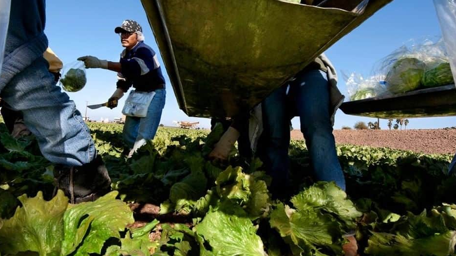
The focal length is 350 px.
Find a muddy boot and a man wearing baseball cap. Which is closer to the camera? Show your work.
Muddy boot: pixel (84, 181), depth ≈ 150.6 cm
Man wearing baseball cap: pixel (142, 81), depth ≈ 317.6 cm
Depths: 150.6 < 317.6
Answer: muddy boot
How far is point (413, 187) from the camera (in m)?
1.708
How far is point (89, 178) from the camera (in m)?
1.517
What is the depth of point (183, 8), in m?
1.105
